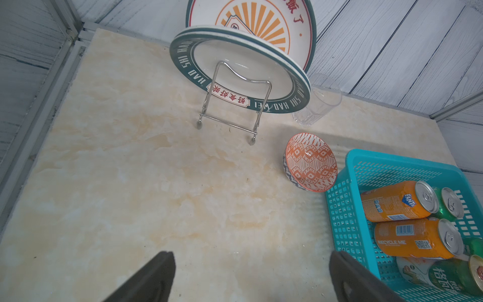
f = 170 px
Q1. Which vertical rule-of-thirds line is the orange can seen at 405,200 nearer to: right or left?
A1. right

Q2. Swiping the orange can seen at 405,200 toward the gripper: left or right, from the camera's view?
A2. left

